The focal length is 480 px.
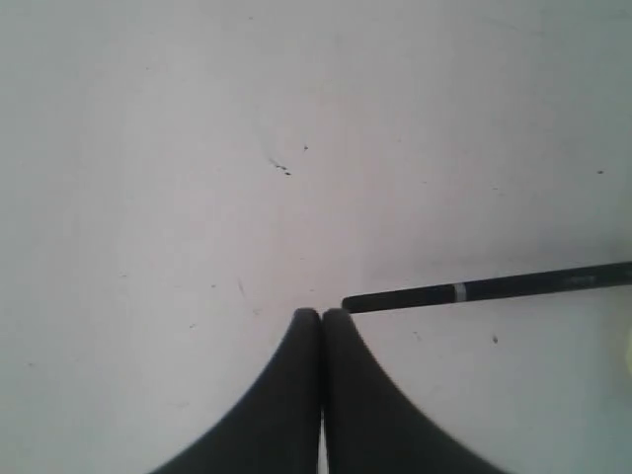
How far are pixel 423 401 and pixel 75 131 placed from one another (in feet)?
0.766

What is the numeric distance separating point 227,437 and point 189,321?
0.210 m

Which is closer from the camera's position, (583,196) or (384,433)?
(384,433)

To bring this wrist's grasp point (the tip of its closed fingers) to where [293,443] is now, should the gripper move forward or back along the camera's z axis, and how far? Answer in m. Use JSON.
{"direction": "back", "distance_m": 0.055}

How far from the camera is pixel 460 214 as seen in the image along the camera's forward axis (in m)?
0.249

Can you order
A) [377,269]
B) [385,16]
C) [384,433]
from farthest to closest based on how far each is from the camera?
[377,269] → [385,16] → [384,433]

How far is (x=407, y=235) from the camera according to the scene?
0.828ft

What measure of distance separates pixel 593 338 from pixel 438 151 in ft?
0.429

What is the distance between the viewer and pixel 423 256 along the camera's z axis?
254 millimetres

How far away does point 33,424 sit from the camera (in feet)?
0.920

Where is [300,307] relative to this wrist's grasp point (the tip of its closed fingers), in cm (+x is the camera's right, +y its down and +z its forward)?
(-0.9, 1.8, 14.2)

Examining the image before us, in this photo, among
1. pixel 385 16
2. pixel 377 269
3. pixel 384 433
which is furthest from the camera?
pixel 377 269

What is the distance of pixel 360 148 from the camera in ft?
0.801

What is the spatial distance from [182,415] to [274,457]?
0.790ft

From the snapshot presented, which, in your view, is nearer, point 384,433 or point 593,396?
point 384,433

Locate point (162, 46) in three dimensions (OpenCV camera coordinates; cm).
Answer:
(-7.4, -8.2, 23.8)

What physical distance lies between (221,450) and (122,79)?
22.0 cm

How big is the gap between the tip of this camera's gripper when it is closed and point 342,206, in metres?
0.136

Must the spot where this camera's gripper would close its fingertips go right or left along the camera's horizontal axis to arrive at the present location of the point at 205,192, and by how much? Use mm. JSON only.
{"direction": "left", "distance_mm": 58}

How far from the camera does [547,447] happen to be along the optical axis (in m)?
0.274

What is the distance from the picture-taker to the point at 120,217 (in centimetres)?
25.7

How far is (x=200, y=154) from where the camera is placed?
0.248m

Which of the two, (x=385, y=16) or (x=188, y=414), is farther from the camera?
(x=188, y=414)

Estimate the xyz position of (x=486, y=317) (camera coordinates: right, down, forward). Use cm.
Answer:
(9.1, 5.5, 26.0)

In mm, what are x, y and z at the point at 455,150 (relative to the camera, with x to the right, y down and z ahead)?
(70, -32, 242)

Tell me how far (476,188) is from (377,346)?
0.325ft

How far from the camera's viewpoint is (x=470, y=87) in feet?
0.774
